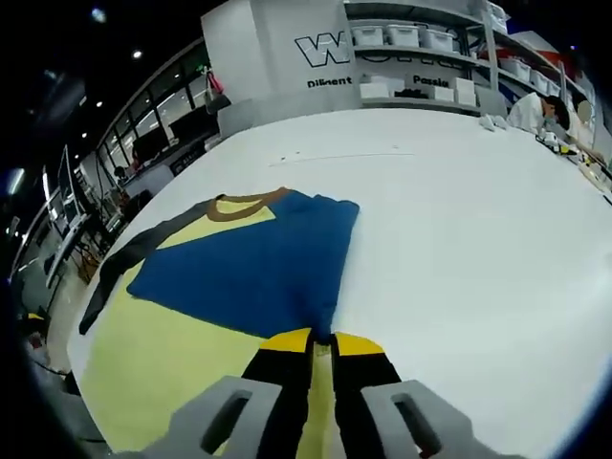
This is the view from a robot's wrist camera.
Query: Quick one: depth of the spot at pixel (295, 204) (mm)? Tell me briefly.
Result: 247 mm.
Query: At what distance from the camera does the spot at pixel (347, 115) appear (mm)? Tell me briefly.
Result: It's roughly 684 mm from the lens.
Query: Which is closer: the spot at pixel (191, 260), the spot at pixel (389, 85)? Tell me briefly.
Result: The spot at pixel (191, 260) sits closer.
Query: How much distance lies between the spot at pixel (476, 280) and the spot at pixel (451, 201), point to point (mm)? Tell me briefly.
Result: They're about 117 mm apart.
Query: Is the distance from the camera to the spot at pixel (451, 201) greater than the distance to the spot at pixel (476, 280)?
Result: Yes
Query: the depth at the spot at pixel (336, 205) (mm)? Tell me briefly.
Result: Estimated at 222 mm.
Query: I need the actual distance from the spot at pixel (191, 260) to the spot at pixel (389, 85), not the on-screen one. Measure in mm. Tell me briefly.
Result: Around 2182 mm, point to point.
